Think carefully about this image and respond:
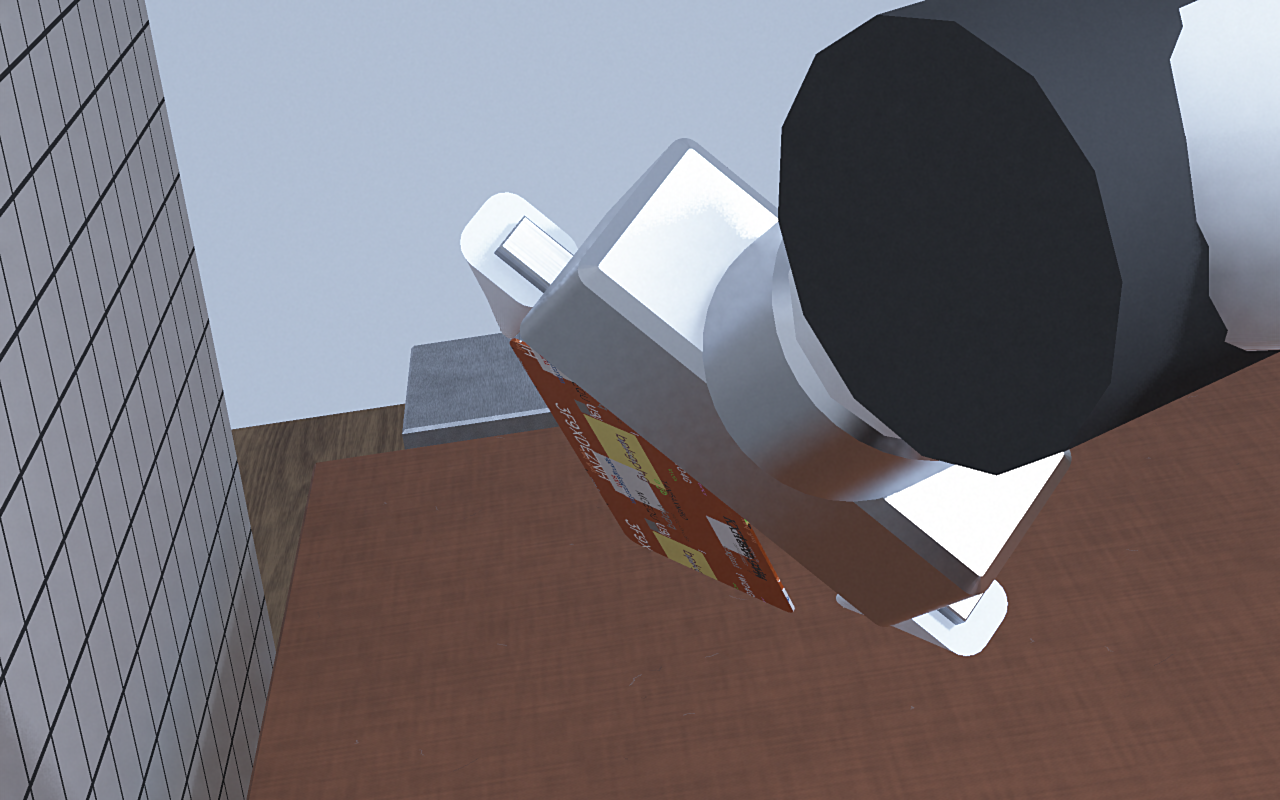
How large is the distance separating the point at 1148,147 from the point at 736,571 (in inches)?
11.56

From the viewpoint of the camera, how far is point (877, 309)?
0.37m

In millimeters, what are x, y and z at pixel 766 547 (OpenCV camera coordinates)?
(64, 75, 1274)

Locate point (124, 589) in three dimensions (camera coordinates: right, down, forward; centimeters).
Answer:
(-23.0, 8.5, 112.4)

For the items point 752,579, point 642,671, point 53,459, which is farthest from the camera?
point 642,671

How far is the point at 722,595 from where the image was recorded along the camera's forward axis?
4.014 ft

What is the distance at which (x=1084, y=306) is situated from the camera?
33.4 cm

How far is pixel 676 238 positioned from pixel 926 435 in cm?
12.2

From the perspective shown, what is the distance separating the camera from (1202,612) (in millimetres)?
1130

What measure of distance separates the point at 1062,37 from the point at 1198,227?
3.1 cm

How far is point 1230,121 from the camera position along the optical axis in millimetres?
331

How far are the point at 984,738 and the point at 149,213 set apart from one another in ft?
1.80

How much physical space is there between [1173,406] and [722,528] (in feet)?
2.75

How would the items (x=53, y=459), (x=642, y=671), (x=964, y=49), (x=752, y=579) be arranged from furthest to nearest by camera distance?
(x=642, y=671) → (x=53, y=459) → (x=752, y=579) → (x=964, y=49)

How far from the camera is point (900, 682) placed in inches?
43.50

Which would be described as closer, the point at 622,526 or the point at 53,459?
the point at 622,526

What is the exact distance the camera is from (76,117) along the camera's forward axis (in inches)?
46.24

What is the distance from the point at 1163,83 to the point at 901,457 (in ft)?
0.37

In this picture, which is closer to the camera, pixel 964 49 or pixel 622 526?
pixel 964 49

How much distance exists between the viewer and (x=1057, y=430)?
34.5 centimetres

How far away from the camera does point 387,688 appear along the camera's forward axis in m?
1.17

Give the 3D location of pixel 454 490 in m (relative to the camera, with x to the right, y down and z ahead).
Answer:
(-0.104, 0.051, 1.418)

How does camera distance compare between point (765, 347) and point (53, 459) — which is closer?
point (765, 347)
